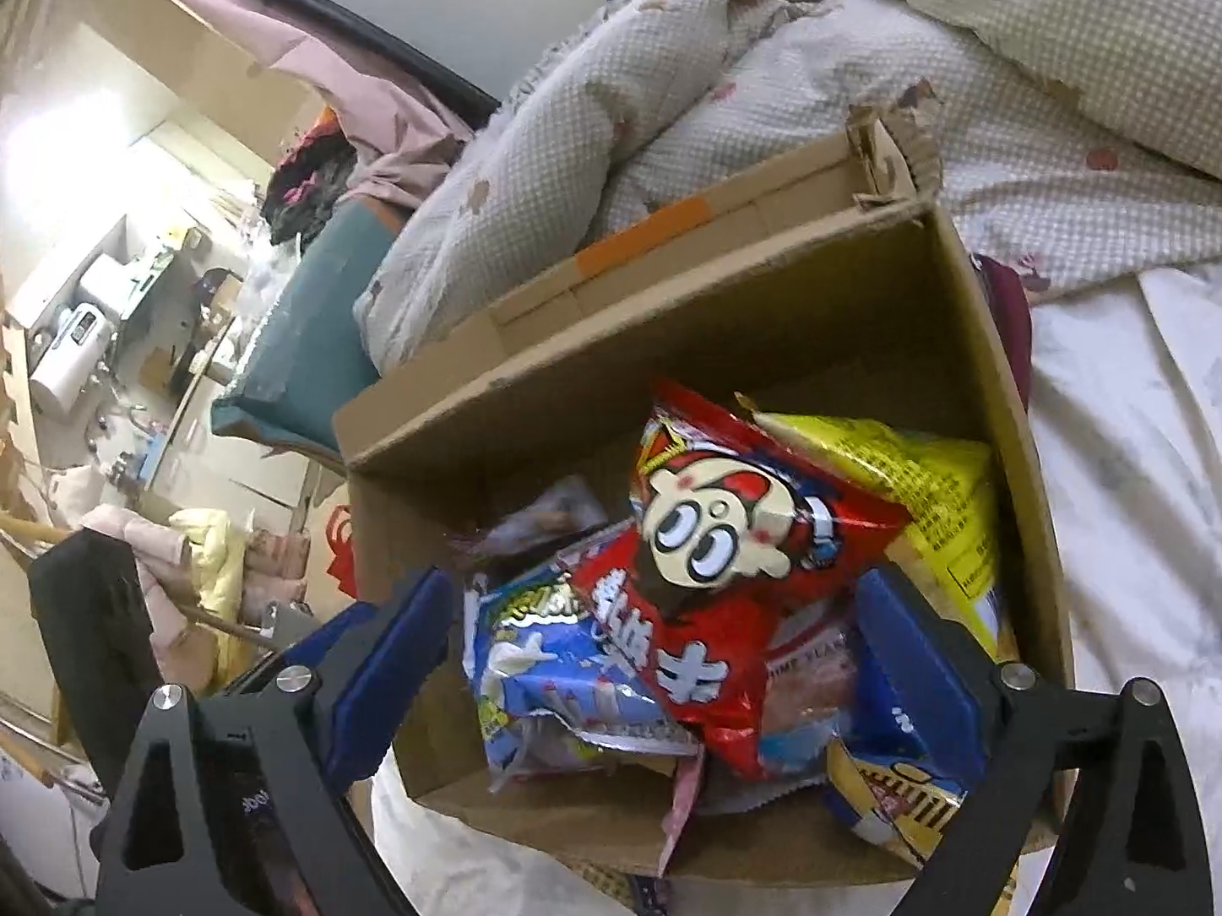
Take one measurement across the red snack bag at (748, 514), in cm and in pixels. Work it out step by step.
Real span: about 4.6 cm
Edges: (700, 604), (785, 448)
Span in the image = sqrt((785 - 700)^2 + (604 - 448)^2) = 178 px
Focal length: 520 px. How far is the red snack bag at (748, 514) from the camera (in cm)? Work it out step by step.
Depth = focal length * real span / span in the image = 520 * 4.6 / 178 = 13.4 cm
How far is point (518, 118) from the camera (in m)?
0.369
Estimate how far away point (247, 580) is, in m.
1.629
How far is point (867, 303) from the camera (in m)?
0.169
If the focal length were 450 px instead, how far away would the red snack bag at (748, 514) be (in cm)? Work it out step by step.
Depth = focal length * real span / span in the image = 450 * 4.6 / 178 = 11.6 cm
